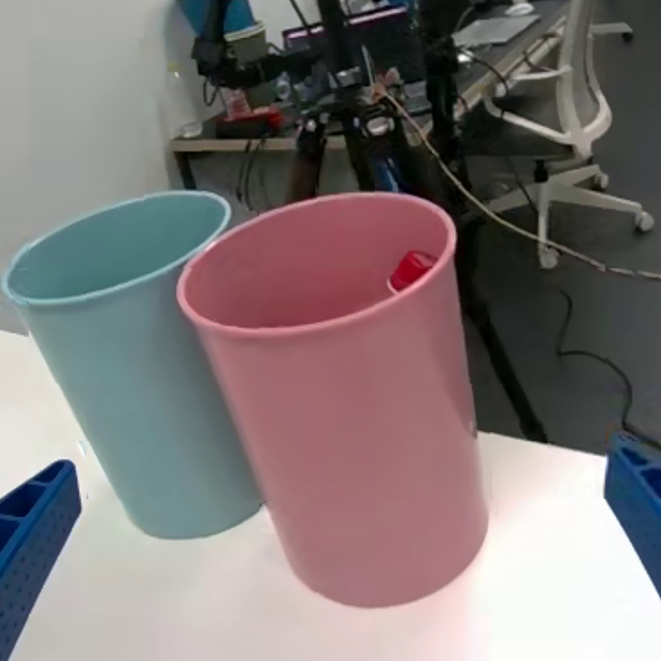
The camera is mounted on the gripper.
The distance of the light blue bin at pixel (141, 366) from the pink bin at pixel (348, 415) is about sixteen centimetres.
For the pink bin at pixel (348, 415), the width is fourteen centimetres.
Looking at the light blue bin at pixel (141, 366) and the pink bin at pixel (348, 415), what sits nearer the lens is the pink bin.
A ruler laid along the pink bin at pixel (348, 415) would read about twenty-seven centimetres.
